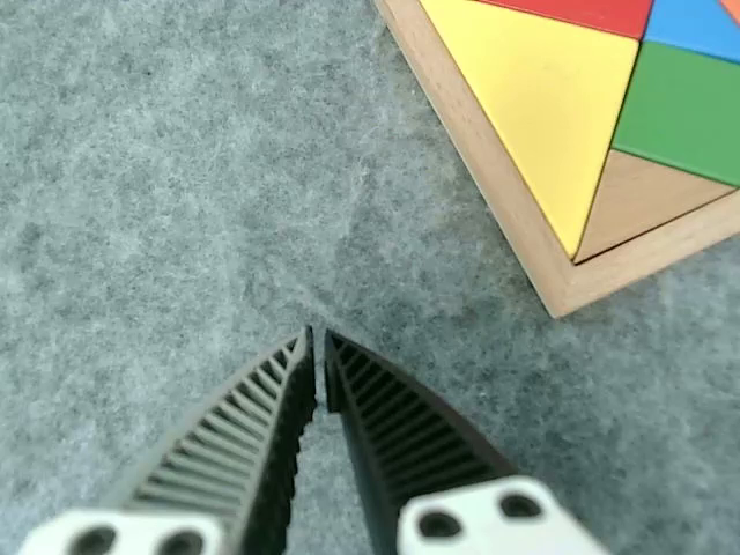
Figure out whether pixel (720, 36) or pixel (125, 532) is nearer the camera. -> pixel (125, 532)
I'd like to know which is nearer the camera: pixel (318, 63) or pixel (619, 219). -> pixel (619, 219)
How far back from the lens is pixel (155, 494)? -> approximately 8.0 cm
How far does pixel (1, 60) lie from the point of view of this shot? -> approximately 18.2 cm
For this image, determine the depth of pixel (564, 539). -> approximately 6.7 cm
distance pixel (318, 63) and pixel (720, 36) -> approximately 12.0 cm
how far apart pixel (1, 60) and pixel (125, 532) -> approximately 18.5 cm
